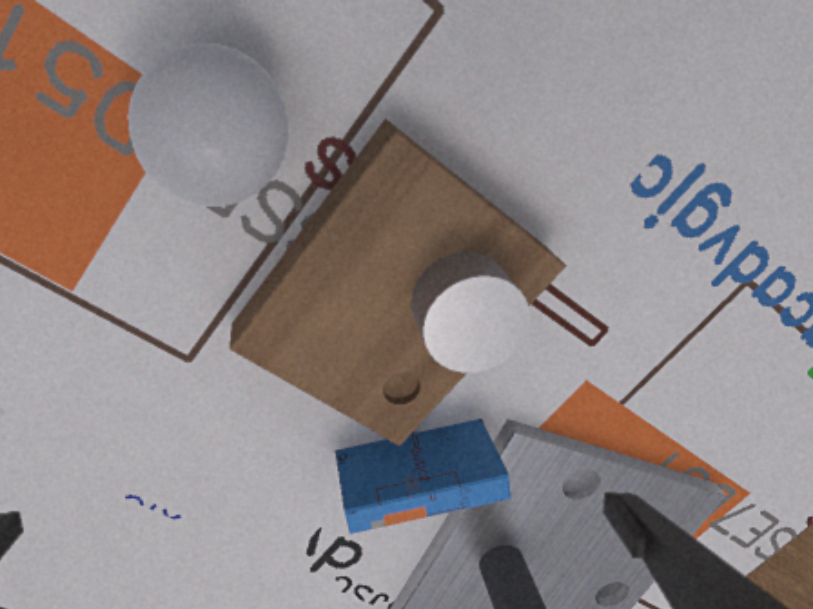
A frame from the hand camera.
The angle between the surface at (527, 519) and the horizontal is 0°.
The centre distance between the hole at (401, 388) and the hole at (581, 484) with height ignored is 9.3 cm.
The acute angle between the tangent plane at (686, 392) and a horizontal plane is 0°.
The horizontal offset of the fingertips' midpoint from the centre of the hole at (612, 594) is 20.2 cm.
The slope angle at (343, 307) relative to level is 0°.
